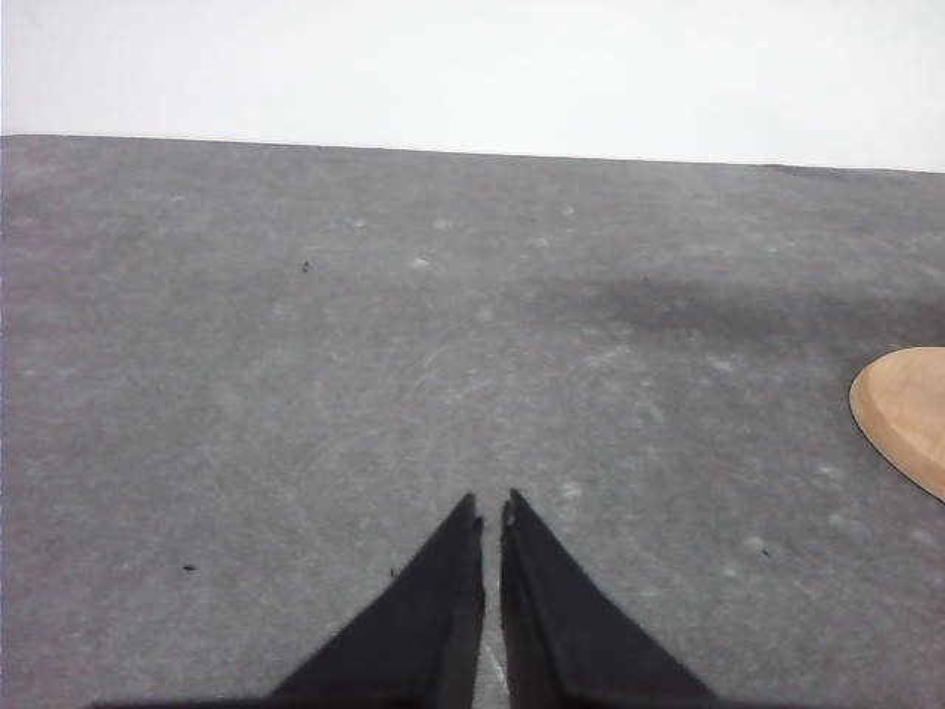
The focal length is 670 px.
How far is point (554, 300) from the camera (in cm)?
44.0
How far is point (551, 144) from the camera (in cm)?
70.5
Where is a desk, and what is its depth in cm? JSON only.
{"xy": [708, 303], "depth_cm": 45.1}
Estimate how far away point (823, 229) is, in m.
0.582
